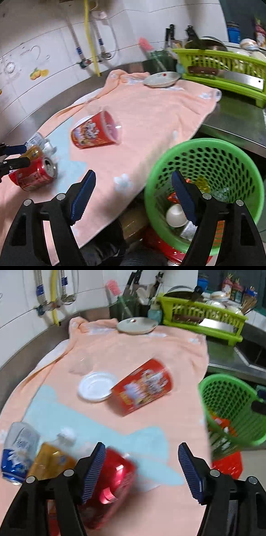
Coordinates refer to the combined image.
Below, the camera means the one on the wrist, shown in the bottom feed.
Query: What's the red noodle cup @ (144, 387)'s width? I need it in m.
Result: 0.065
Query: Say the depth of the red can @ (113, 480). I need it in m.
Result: 0.142
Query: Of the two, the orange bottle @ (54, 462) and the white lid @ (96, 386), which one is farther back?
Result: white lid
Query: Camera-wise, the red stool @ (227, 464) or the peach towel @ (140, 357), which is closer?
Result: peach towel
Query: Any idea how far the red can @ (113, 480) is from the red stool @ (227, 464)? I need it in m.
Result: 0.525
